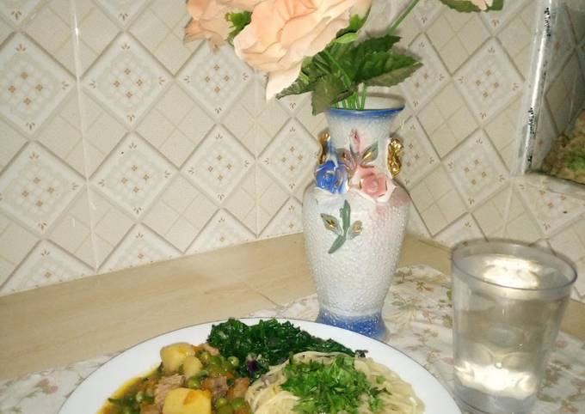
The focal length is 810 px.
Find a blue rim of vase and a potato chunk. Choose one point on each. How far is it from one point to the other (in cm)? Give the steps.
Blue rim of vase: pixel (366, 112), depth: about 79.1 cm
Potato chunk: pixel (175, 356), depth: about 78.9 cm
Offset in the image plane: about 30.0 cm
Depth offset = 79.1 - 78.9 = 0.2 cm
Distance = sqrt(offset in the image plane^2 + depth offset^2) = sqrt(30.0^2 + 0.2^2) = 30.0 cm
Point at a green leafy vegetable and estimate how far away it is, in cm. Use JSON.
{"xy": [266, 343], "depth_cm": 82.1}
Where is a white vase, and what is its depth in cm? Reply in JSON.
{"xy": [354, 221], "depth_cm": 80.7}
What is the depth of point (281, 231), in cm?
121.4
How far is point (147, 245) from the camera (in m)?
1.088
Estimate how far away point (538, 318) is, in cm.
74.1
